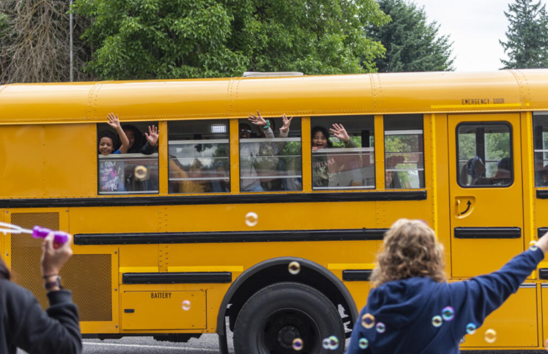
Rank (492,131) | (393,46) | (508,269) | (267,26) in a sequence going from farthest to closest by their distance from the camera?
(393,46)
(267,26)
(492,131)
(508,269)

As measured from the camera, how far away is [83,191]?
597 centimetres

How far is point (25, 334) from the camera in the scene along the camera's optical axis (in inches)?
85.5

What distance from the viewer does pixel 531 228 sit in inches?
226

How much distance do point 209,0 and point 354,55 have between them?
5770 mm

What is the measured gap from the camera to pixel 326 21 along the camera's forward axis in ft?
56.3

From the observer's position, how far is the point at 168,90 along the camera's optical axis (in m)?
6.09

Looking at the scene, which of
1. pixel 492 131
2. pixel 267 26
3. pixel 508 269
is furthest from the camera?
pixel 267 26

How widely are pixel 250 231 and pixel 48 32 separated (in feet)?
38.1

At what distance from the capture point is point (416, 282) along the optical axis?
7.84 ft

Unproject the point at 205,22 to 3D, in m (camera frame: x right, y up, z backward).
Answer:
(-1.35, 3.05, -13.26)

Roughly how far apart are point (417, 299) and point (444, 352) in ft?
0.73

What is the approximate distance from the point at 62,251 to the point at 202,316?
12.1ft

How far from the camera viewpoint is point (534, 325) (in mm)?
5644

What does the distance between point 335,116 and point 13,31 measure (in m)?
12.1

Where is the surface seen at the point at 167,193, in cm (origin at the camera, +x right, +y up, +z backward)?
(-95, -15, -595)

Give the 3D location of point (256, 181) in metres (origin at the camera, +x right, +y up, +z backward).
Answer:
(-0.16, -0.04, -5.96)

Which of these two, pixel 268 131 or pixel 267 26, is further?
pixel 267 26

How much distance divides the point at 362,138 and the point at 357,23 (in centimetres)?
1263

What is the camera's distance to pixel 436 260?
245 centimetres

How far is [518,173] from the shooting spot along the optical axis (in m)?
5.80

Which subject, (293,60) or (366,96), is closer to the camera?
(366,96)
